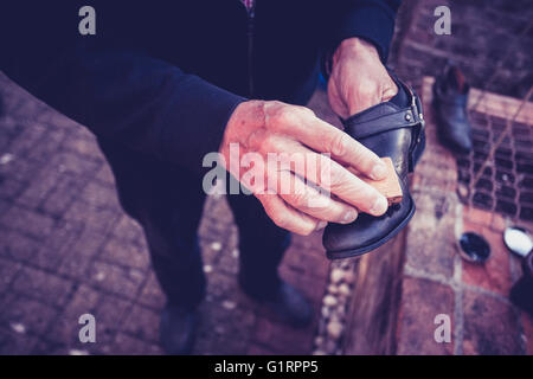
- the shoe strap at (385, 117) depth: 45 cm
